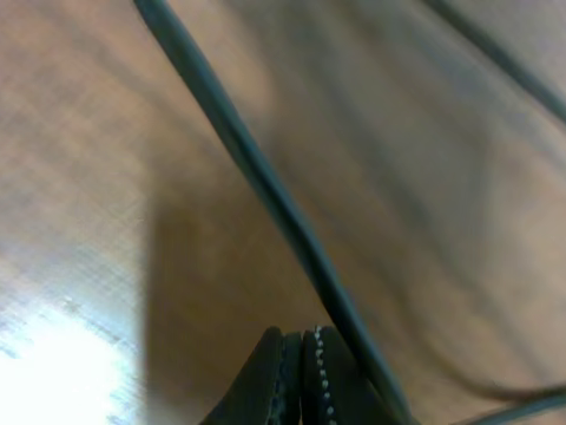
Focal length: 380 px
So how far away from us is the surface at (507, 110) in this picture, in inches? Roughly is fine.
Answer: 6 in.
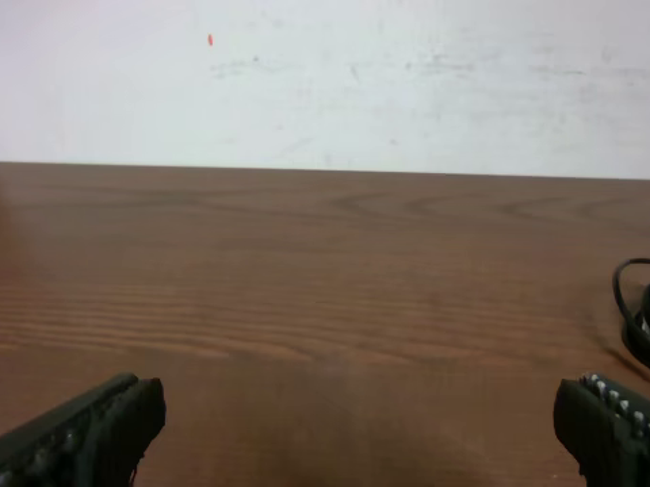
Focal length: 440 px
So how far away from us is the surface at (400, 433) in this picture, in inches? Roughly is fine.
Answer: 11 in.
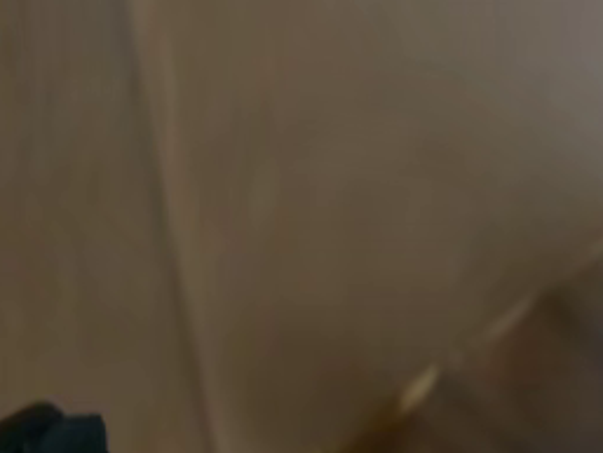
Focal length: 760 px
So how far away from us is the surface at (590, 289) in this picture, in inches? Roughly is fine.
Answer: 13 in.
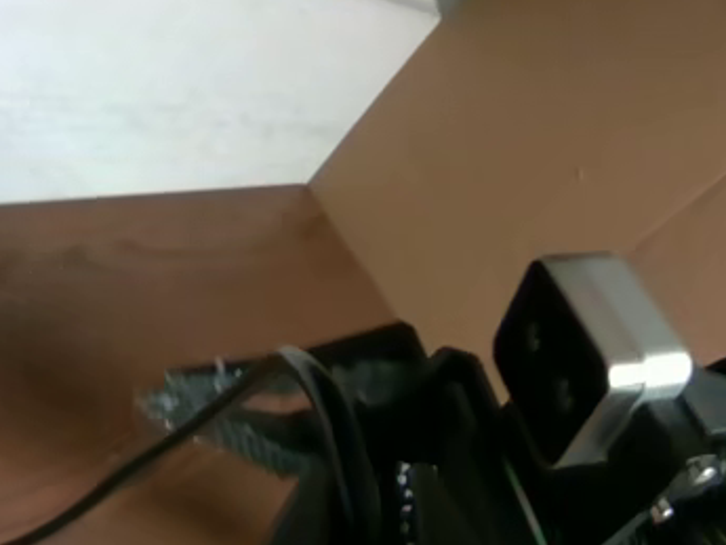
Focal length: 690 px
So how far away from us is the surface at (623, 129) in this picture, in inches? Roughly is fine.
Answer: 34 in.
